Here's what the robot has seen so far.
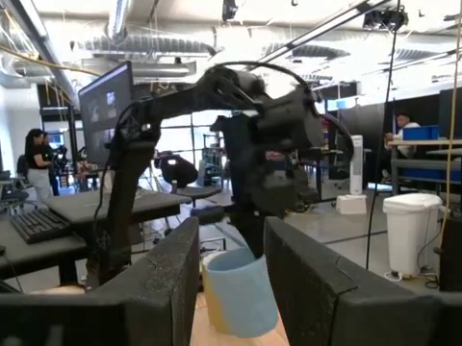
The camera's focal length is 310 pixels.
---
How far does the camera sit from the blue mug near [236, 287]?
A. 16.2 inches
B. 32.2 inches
A
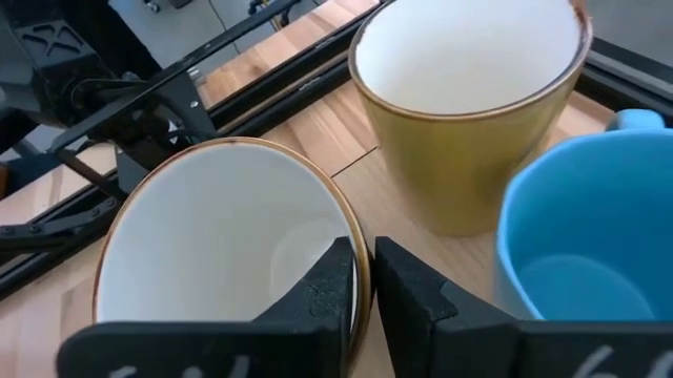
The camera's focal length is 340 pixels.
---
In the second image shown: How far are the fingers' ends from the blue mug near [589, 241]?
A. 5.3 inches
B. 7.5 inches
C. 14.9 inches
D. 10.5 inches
A
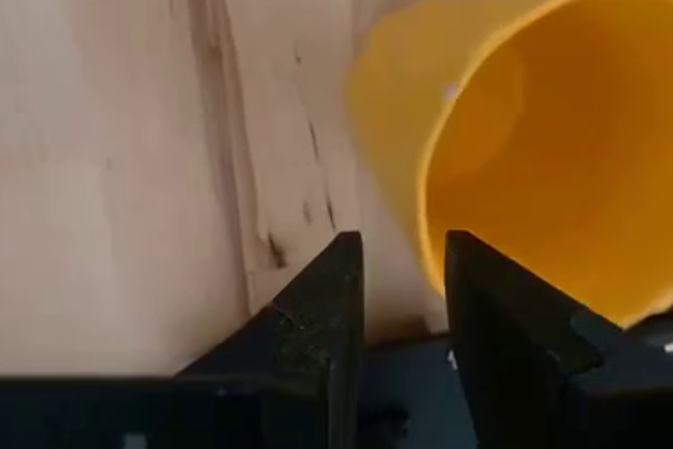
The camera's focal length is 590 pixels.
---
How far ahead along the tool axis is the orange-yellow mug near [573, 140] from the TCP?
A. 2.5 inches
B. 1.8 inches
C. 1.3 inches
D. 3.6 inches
D
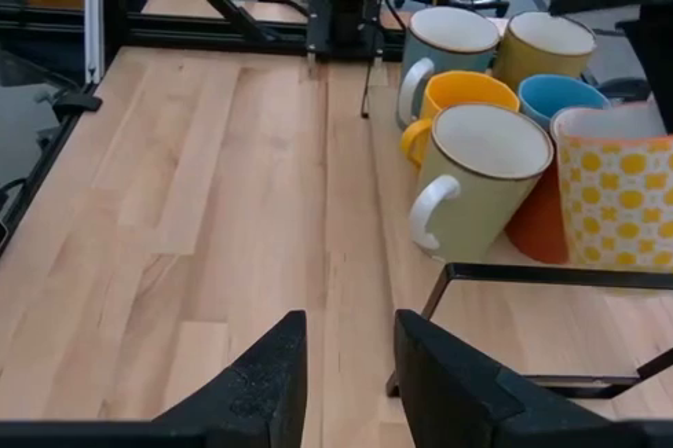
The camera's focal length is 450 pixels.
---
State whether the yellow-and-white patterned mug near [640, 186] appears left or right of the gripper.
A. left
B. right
B
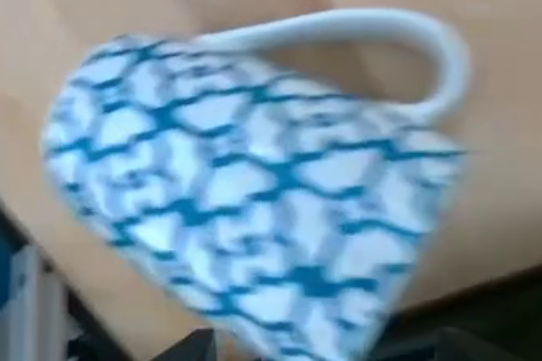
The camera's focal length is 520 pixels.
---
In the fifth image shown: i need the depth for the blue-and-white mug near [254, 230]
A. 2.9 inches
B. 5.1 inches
B
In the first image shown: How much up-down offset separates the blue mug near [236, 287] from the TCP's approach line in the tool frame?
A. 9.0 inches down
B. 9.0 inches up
A
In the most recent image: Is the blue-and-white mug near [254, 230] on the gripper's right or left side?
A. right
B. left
B
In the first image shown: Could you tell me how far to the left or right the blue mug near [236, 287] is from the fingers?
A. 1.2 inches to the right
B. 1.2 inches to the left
A
